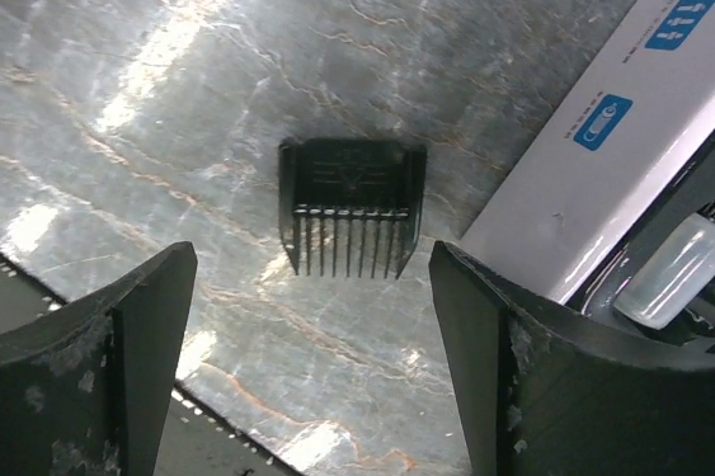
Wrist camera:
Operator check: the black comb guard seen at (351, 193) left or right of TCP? right
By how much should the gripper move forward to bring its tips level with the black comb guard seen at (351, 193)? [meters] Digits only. 0.025
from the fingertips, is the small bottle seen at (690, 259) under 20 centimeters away yep
